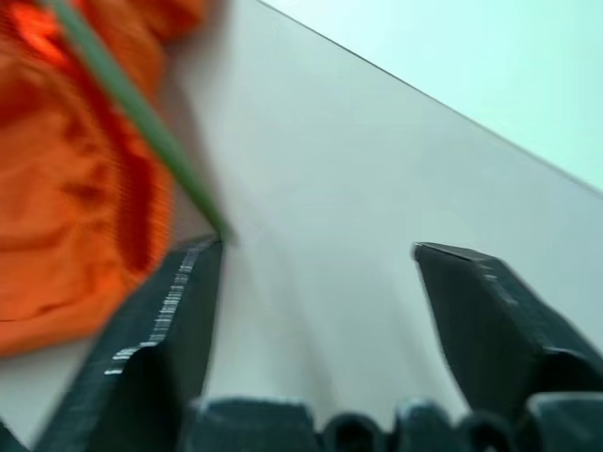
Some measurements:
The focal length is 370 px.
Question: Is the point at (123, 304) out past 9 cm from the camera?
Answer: no

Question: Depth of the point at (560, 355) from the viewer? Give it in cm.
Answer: about 5.8 cm

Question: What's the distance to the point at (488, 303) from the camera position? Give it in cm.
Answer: about 6.8 cm

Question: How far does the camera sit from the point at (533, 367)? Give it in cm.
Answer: about 5.9 cm

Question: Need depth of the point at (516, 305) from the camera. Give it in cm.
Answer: about 6.4 cm

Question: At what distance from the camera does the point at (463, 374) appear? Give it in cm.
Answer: about 7.5 cm

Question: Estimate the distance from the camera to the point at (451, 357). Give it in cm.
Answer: about 8.1 cm

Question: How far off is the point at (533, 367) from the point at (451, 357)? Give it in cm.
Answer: about 2.3 cm

